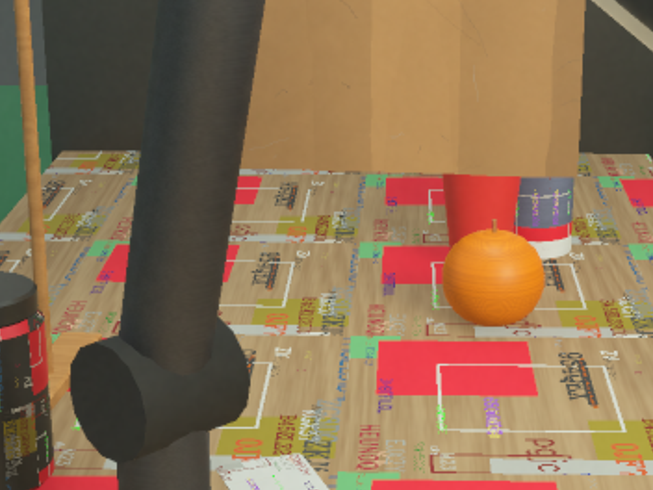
<question>Is the surface at <115, 403> nearer to the camera than the surface at <8, 312>, or the other way round? Answer in a sentence.</question>
<answer>For the surface at <8, 312> versus the surface at <115, 403>, closer to the camera is the surface at <115, 403>.</answer>
<question>Please report the distance between the lens and the surface at <574, 249>. (Unit: feet) Round it. Answer in a sentence.</question>
<answer>The picture puts the surface at <574, 249> at a depth of 4 feet.</answer>
<question>At what distance from the camera does the surface at <232, 309> appear, in feet? Round it. Answer in a sentence.</question>
<answer>Measured from the camera, the surface at <232, 309> is 4 feet away.</answer>
